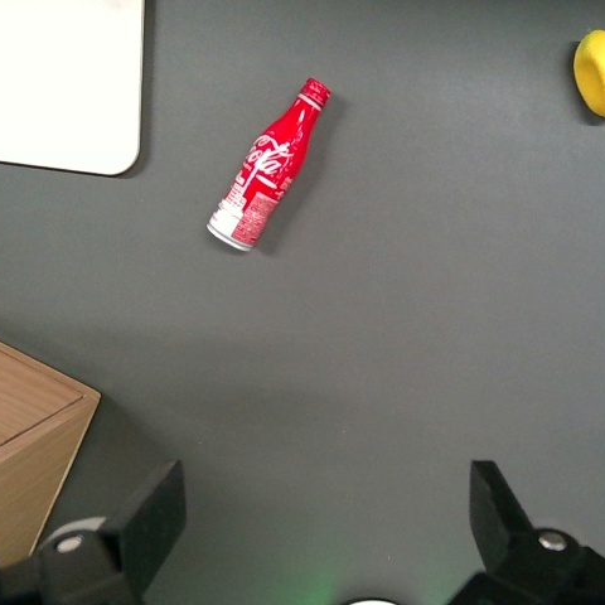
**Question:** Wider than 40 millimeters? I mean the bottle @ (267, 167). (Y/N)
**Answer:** Y

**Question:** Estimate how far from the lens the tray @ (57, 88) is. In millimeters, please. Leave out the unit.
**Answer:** 523

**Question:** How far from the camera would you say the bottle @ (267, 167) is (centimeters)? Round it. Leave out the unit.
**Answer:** 49

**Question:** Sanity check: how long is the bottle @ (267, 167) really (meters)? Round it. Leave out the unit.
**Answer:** 0.19

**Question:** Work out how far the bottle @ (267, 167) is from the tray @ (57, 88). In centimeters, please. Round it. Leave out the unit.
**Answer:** 26

